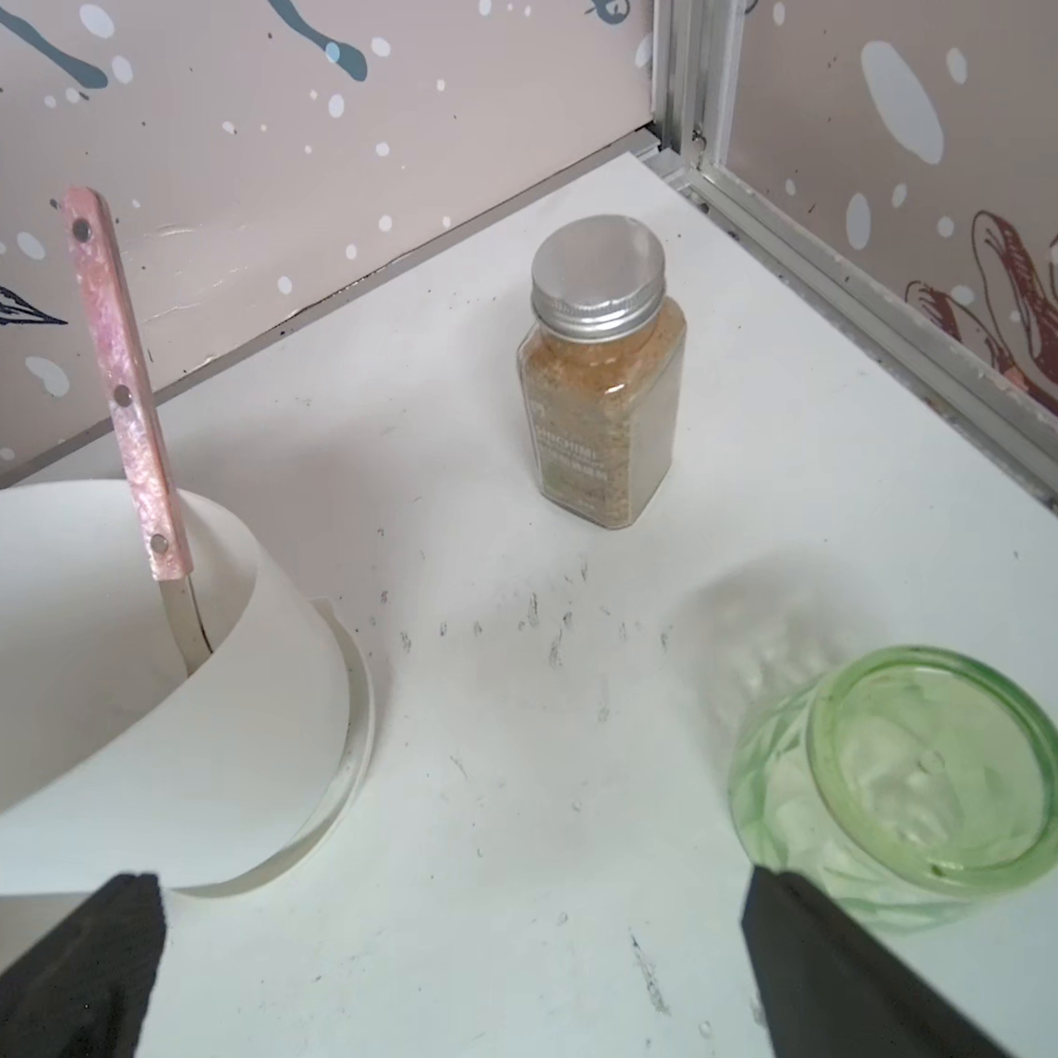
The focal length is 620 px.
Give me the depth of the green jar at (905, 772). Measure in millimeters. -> Around 157 millimeters.
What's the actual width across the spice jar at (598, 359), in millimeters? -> Around 60 millimeters.
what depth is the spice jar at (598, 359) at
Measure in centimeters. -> Around 21.2 centimeters.
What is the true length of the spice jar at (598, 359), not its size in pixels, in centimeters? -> Around 11.4 centimeters.
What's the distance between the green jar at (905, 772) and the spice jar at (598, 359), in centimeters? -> Around 14.1 centimeters.
